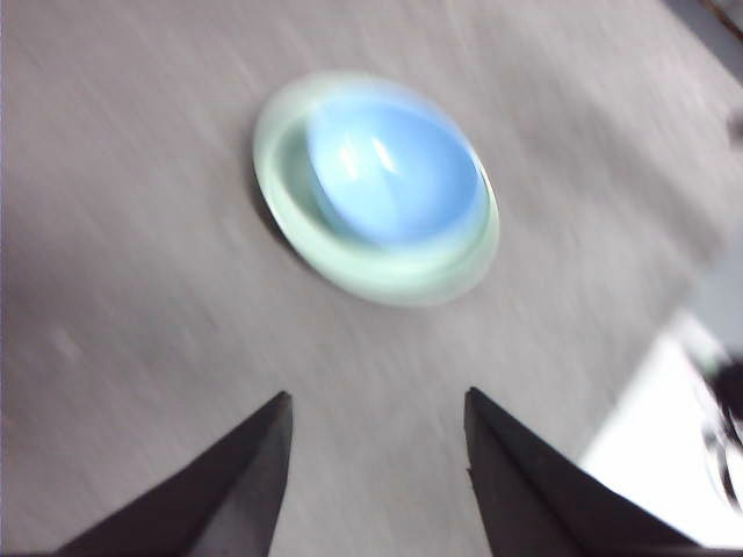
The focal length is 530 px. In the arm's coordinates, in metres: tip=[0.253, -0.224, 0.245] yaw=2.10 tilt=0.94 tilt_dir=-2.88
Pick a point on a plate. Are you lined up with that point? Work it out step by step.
Plate: pixel (447, 273)
Going straight down, the gripper lands at: (255, 518)
Offset right in the image ≈ 0.136 m
Offset up in the image ≈ 0.188 m
Image right, in the arm's axes = (cos(yaw), sin(yaw)) = (cos(2.10), sin(2.10)) = (-0.505, 0.863)
Image up, in the arm's axes = (-sin(yaw), cos(yaw)) = (-0.863, -0.505)
Move = offset right × image right + offset up × image up = 0.136 × (-0.505, 0.863) + 0.188 × (-0.863, -0.505) = (-0.231, 0.022) m
New position = tip + move = (0.253, -0.224) + (-0.231, 0.022) = (0.022, -0.202) m
Distance to move = √((-0.231)² + 0.022²) = 0.232 m
Lined up (within 0.02 m)? 0.232 ≥ 0.02, so no
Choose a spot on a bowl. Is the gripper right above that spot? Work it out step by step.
Bowl: pixel (390, 168)
Going straight down, the gripper lands at: (255, 518)
Offset right in the image ≈ 0.081 m
Offset up in the image ≈ 0.273 m
Image right, in the arm's axes = (cos(yaw), sin(yaw)) = (cos(2.10), sin(2.10)) = (-0.505, 0.863)
Image up, in the arm's axes = (-sin(yaw), cos(yaw)) = (-0.863, -0.505)
Move = offset right × image right + offset up × image up = 0.081 × (-0.505, 0.863) + 0.273 × (-0.863, -0.505) = (-0.277, -0.068) m
New position = tip + move = (0.253, -0.224) + (-0.277, -0.068) = (-0.024, -0.292) m
Distance to move = √((-0.277)² + (-0.068)²) = 0.285 m
Lined up (within 0.02 m)? 0.285 ≥ 0.02, so no
